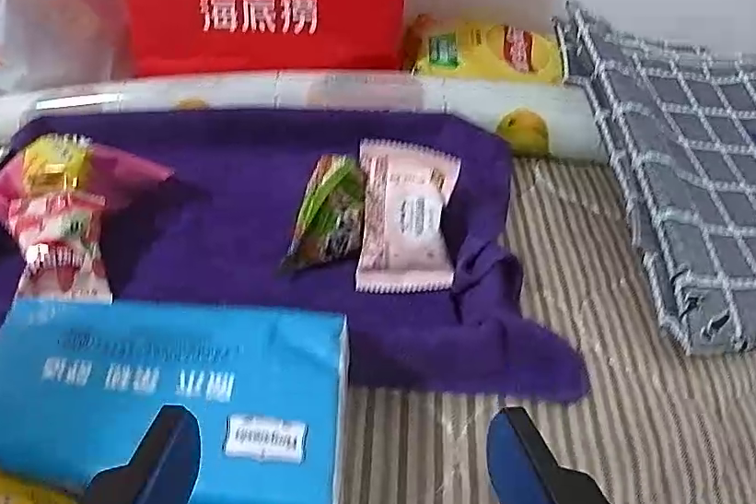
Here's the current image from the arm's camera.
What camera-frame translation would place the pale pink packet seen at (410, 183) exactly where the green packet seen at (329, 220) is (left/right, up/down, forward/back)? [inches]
left: 1.7 inches, down: 0.7 inches, forward: 0.4 inches
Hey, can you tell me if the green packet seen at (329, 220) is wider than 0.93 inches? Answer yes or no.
yes
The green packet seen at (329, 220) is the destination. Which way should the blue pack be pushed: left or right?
right
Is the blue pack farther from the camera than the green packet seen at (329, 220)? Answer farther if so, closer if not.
closer
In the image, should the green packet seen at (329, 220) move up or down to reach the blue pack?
down
